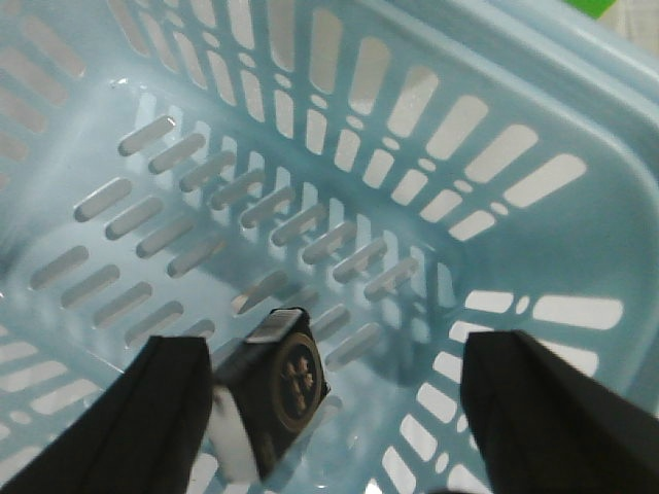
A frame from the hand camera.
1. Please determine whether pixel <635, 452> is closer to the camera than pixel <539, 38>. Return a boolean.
True
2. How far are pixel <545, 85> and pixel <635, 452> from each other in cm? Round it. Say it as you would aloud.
Eleven centimetres
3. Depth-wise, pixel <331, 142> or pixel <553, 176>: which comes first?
Pixel <553, 176>
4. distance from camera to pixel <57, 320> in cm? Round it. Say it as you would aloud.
Thirty centimetres
